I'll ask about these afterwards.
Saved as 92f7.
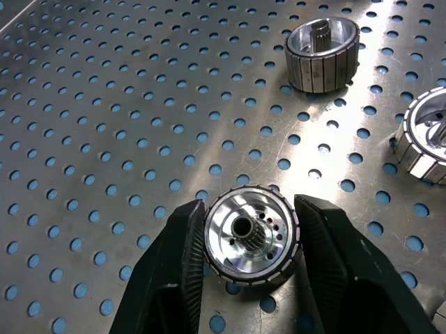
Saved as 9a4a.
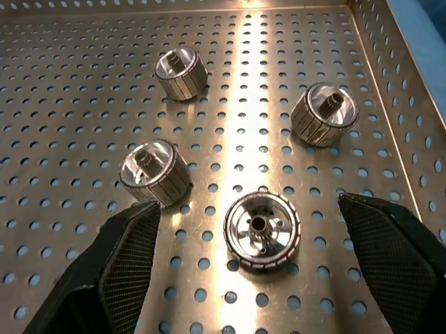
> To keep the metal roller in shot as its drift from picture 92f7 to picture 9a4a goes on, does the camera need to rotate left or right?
left
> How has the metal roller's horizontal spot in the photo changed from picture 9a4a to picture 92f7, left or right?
right
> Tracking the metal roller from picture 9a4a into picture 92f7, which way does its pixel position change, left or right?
right
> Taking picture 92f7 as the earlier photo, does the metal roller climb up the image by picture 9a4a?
no
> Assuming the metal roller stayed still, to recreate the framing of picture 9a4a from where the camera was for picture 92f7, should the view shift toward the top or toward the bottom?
toward the top
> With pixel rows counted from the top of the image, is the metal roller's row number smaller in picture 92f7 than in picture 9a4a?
yes
